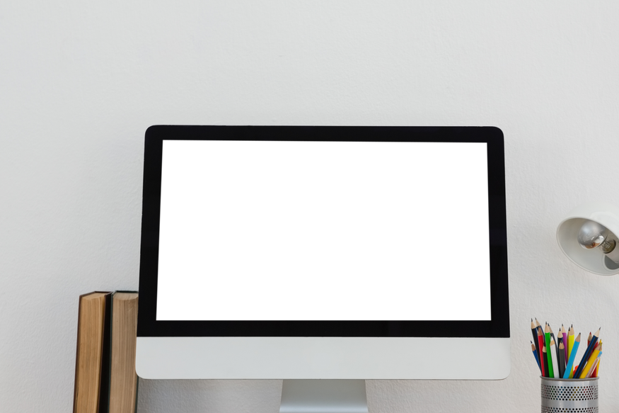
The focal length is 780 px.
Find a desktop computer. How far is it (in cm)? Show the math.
Pixel: (322, 260)
Edges: (142, 260), (506, 260)
Size in the image = 506 - 142 = 364 px
True size ~ 51.6 cm
Distance = focal length * true size / size in the image = 780 * 51.6 / 364 = 110.6 cm
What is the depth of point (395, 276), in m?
1.11
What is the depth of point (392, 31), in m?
1.31
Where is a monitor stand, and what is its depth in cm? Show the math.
Pixel: (323, 405)
Edges: (279, 406), (366, 405)
Size in the image = sqrt((366 - 279)**2 + (406 - 405)**2) = 87 px
True size ~ 12.8 cm
Distance = focal length * true size / size in the image = 780 * 12.8 / 87 = 114.8 cm
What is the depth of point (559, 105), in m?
1.31
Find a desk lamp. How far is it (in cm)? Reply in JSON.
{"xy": [608, 257], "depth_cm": 119.6}
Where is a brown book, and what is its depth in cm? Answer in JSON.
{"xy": [123, 364], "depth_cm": 115.1}
